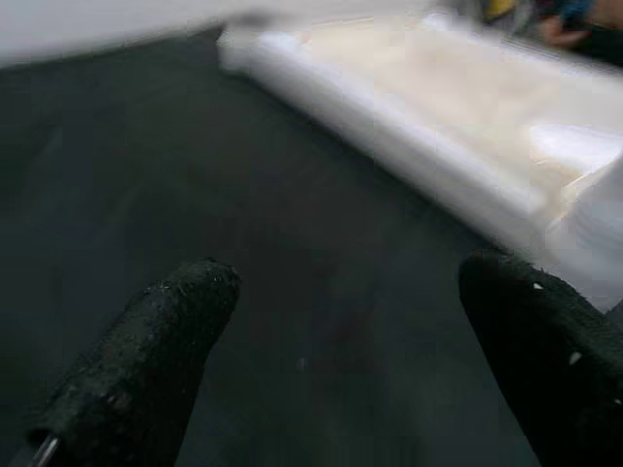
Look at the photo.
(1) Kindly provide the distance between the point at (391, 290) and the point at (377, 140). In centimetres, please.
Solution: approximately 16 cm
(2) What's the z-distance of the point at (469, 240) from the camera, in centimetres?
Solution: approximately 28 cm
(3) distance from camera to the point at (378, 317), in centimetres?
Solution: approximately 23 cm
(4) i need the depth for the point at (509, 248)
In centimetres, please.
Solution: approximately 29 cm
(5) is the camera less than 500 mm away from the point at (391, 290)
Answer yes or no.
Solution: yes
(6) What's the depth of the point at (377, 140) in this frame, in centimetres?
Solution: approximately 35 cm
